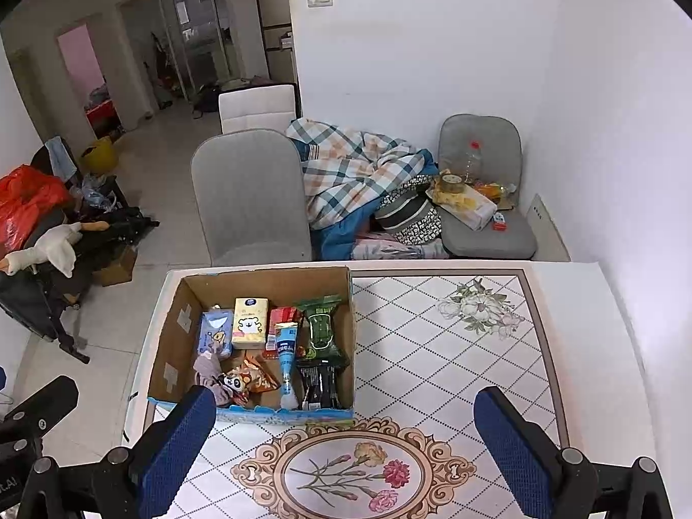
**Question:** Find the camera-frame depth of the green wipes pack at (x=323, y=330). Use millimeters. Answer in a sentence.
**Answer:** The camera is separated from the green wipes pack at (x=323, y=330) by 522 millimeters.

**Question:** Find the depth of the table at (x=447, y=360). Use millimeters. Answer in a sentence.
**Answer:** The camera is separated from the table at (x=447, y=360) by 541 millimeters.

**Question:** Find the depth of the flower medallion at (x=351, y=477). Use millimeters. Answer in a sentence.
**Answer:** The camera is separated from the flower medallion at (x=351, y=477) by 438 millimeters.

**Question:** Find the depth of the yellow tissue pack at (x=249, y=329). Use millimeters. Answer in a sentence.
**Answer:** The camera is separated from the yellow tissue pack at (x=249, y=329) by 541 millimeters.

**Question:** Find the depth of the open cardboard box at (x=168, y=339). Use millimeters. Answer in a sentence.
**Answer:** The camera is separated from the open cardboard box at (x=168, y=339) by 492 millimeters.

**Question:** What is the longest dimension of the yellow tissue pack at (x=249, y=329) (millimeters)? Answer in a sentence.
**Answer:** The physical length of the yellow tissue pack at (x=249, y=329) comes to roughly 97 millimeters.

